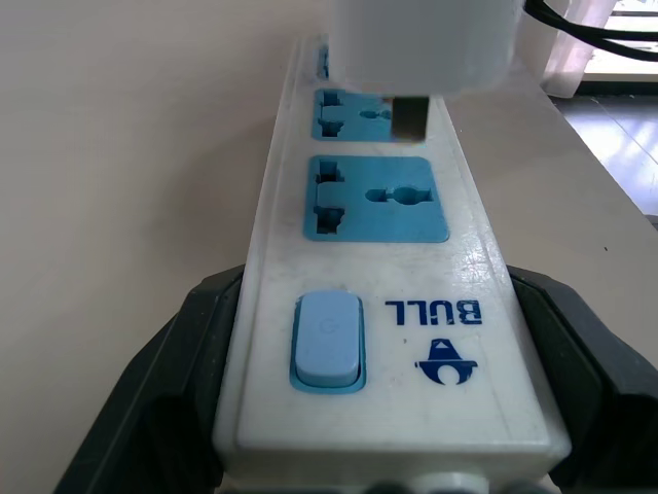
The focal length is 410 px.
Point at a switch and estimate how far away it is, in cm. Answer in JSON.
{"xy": [327, 345], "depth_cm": 6.9}
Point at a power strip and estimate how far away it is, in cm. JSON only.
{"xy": [453, 409], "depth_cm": 6.4}
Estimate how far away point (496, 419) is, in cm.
6.3
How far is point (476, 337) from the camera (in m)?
0.07
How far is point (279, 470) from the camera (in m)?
0.07
